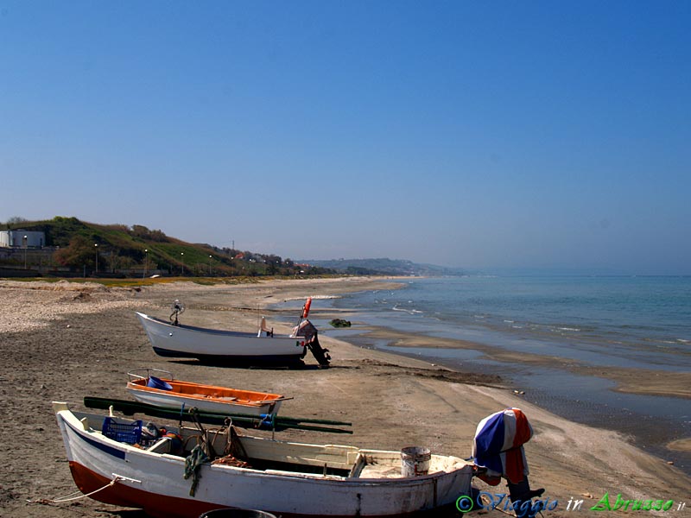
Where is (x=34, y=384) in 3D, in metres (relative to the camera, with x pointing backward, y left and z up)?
(-11.97, 6.67, -2.69)

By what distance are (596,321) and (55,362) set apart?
34143 mm

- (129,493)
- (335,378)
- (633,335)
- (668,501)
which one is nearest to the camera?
(129,493)

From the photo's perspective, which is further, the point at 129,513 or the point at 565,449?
the point at 565,449

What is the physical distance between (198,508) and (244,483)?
67cm

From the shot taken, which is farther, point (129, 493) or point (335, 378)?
point (335, 378)

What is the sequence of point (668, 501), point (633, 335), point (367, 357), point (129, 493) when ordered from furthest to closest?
1. point (633, 335)
2. point (367, 357)
3. point (668, 501)
4. point (129, 493)

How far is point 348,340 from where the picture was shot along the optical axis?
27.9 m

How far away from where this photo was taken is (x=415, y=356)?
22875mm

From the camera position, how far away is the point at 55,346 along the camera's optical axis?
17.4 m

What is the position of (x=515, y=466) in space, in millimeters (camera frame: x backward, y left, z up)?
(-6465, -1963, -2402)

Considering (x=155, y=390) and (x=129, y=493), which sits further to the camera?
(x=155, y=390)

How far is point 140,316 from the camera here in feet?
60.0

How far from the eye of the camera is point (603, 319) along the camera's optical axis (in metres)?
39.4

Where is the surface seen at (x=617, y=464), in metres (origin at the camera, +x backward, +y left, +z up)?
(-10.12, -4.92, -3.72)

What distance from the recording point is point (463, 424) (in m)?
11.7

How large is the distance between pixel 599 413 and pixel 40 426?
12.5m

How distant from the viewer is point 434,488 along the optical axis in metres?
6.29

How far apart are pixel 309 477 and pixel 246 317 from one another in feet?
99.0

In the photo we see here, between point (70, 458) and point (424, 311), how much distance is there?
42.6 meters

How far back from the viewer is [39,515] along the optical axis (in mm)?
6246

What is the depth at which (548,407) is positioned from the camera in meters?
14.7

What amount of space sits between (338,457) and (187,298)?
1813 inches
